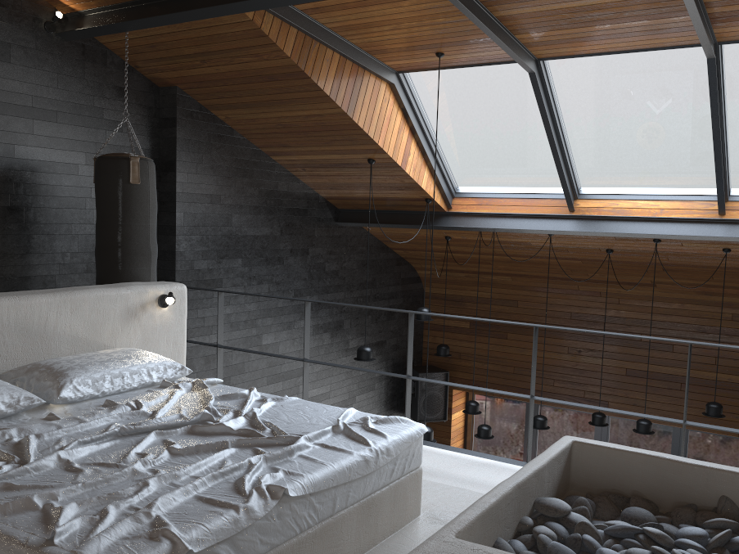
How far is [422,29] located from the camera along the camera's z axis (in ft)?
17.8

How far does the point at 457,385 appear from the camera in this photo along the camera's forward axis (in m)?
5.03

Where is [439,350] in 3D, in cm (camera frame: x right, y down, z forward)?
(82, 86, 846)

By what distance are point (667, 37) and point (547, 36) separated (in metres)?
0.83

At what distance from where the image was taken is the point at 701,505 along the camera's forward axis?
118 inches

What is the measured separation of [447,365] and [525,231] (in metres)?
3.49

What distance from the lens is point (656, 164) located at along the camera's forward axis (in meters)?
6.35

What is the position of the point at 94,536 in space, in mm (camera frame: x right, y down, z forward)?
(-764, 721, 2010)

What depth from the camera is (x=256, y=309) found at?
7.27 m

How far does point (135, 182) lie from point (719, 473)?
4.04 metres

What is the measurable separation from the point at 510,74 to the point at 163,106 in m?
2.99

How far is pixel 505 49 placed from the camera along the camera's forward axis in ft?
17.5

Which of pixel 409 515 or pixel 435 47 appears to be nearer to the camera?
pixel 409 515

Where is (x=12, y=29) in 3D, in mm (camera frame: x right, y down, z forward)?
(-2506, -1741, 5143)

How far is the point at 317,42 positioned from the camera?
5.56m

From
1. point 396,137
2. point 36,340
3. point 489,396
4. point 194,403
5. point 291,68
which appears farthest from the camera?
point 489,396

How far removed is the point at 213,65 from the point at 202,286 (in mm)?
1987

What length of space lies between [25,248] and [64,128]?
0.96 meters

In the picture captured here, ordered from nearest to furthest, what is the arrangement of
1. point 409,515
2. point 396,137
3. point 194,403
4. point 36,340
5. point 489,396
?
point 409,515, point 194,403, point 36,340, point 396,137, point 489,396

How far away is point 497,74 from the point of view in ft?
20.4

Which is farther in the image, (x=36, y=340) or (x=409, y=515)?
(x=36, y=340)

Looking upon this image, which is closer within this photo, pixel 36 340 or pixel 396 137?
pixel 36 340

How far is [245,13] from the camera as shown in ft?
16.0
